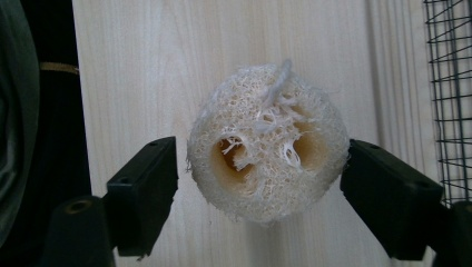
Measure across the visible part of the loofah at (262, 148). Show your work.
Physical span ≈ 5.6 cm
Opposite edges: (212, 204), (317, 89)
Span in the image = √((317 - 212)² + (204 - 89)²) = 156 px
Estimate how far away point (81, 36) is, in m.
0.178
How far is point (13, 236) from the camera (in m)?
0.266
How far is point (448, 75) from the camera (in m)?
0.162
